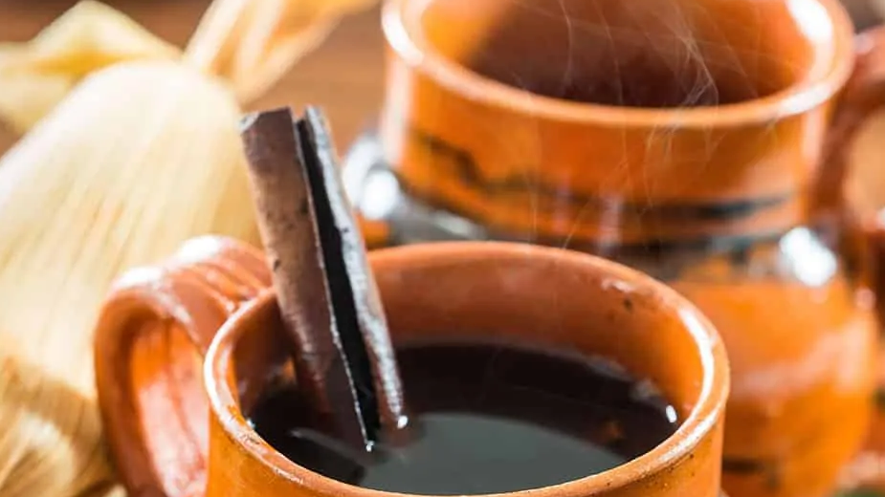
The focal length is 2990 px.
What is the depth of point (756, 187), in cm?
50.7
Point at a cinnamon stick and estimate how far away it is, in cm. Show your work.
Position in the image: (320, 276)
Opposite edges: (273, 108), (369, 445)
Span in the image = √((369 - 273)² + (445 - 108)²) = 350 px
Real span ≈ 5.2 cm
Depth = focal length · real span / span in the image = 2990 · 5.2 / 350 = 44.4 cm
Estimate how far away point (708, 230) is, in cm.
50.6
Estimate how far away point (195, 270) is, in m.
0.450
